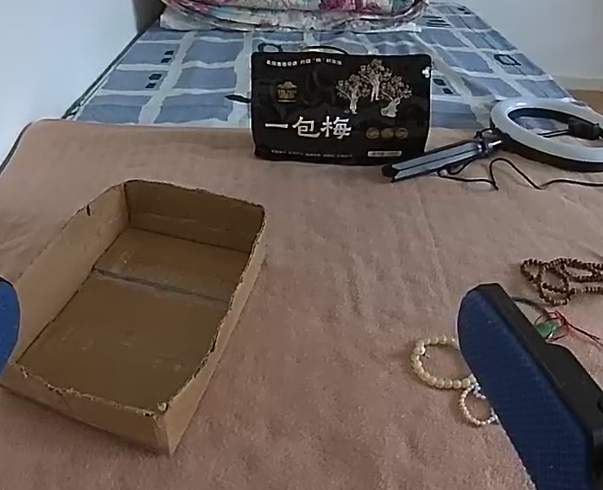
Compare the depth of the spot at x=218, y=27 and the spot at x=182, y=188; which is closer to the camera?
That's the spot at x=182, y=188.
What's the depth of the empty cardboard box at x=136, y=314 in this frame? Answer in m.
Depth: 0.472 meters.
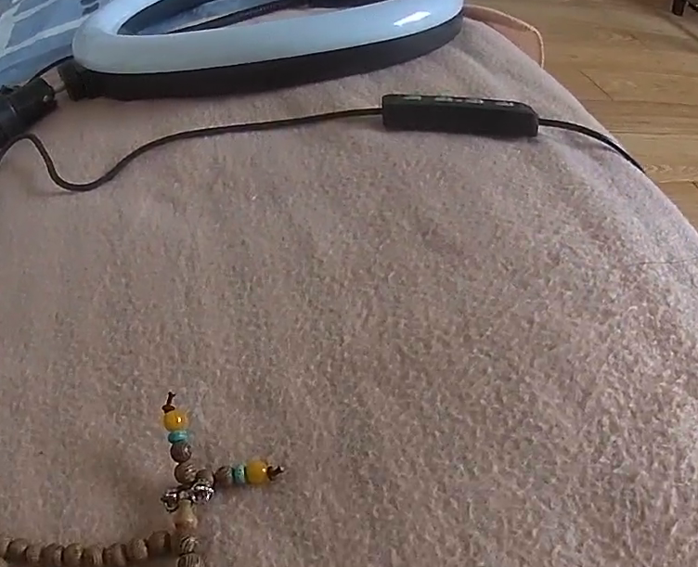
Compare the depth of the spot at x=56, y=54 and the spot at x=595, y=96; which is closer to the camera?
That's the spot at x=56, y=54.
What's the depth of the spot at x=495, y=452 in this frame? Answer in m.
Depth: 0.146 meters.
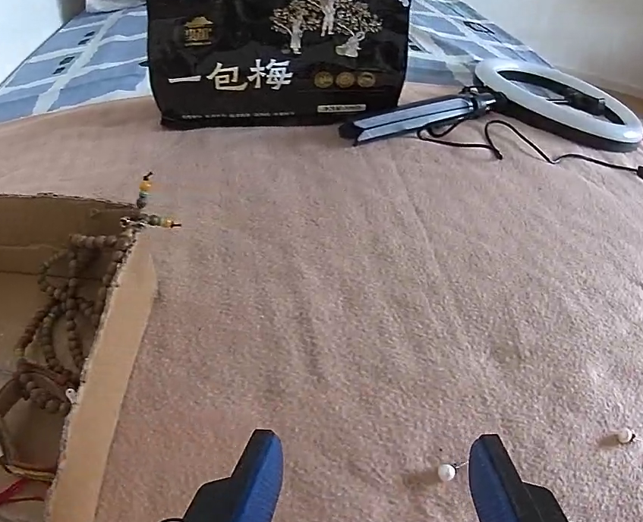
Compare the depth of the cardboard box at x=108, y=340 and the blanket at x=446, y=302; which is closer to the camera?
That's the cardboard box.
What's the depth of the spot at x=470, y=319 in this frame? Answer in m.
Depth: 0.283 meters.
